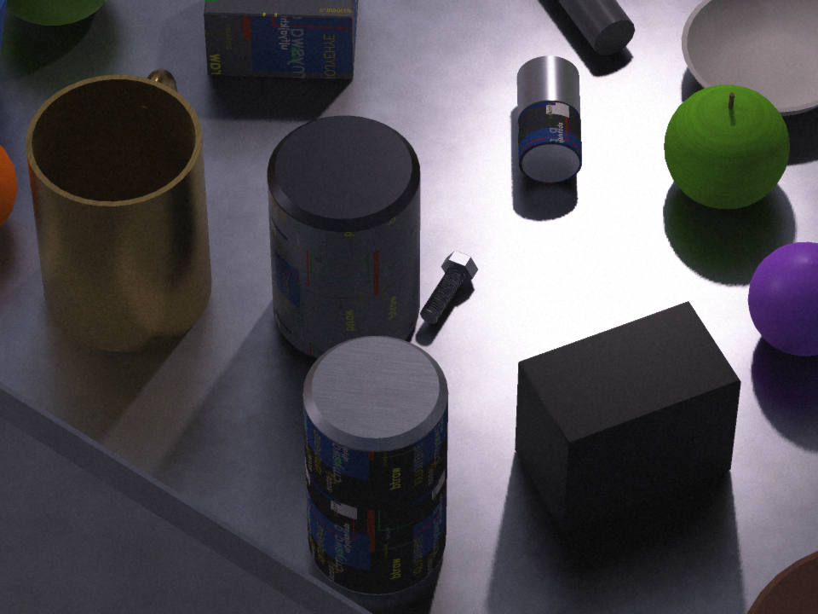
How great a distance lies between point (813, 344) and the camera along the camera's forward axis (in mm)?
1746

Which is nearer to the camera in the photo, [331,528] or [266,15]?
[331,528]

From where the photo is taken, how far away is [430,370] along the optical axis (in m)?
1.615

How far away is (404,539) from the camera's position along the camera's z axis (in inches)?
64.92

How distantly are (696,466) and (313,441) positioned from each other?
0.689ft

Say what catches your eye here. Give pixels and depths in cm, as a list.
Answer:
- box [626, 415]: 166.3 cm
- battery [549, 119]: 183.2 cm

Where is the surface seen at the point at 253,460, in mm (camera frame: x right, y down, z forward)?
(-76, 75, 1735)

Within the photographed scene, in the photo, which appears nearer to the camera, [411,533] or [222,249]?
[411,533]

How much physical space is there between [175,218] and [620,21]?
30.3cm

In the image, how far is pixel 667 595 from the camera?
168.5cm

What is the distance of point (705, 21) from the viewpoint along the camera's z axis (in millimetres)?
1898

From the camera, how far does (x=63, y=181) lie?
1.780m

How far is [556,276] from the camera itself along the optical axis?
1808 mm

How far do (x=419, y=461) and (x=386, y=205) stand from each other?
0.479 feet

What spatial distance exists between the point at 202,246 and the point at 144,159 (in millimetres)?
61

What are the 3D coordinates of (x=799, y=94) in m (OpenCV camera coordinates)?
(0.207, -0.113, 1.882)

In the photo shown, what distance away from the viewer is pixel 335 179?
1704mm

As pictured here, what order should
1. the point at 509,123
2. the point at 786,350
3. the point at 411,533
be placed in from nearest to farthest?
the point at 411,533 < the point at 786,350 < the point at 509,123
